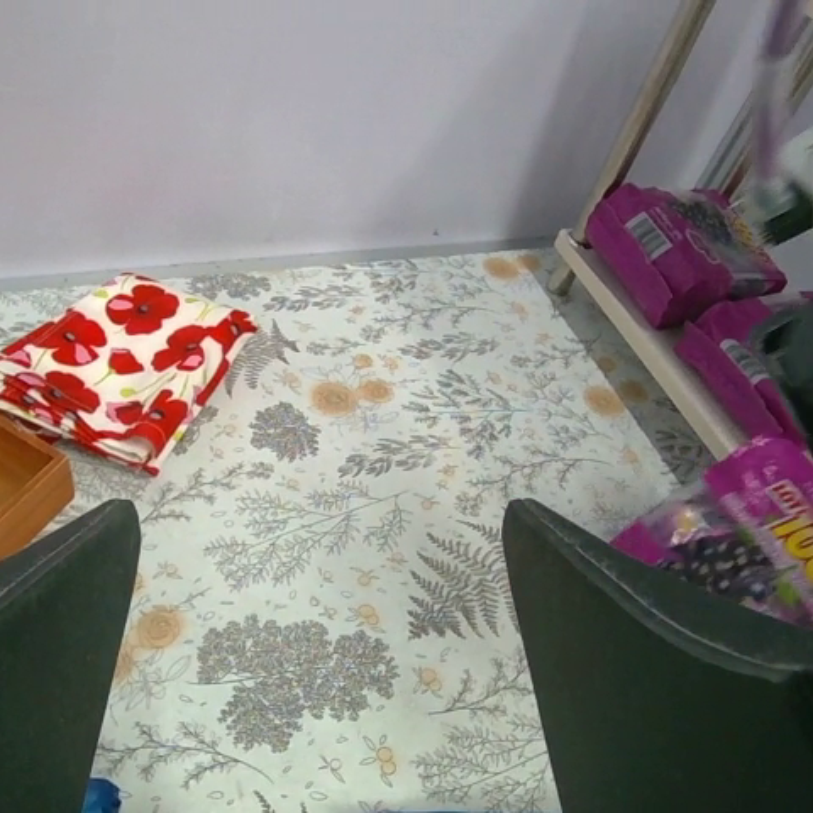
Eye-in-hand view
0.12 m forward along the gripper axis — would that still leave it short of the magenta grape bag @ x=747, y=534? yep
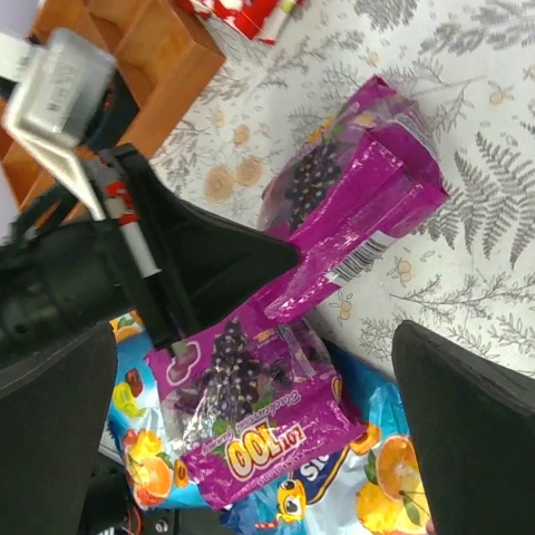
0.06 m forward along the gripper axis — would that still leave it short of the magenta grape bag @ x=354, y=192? yep
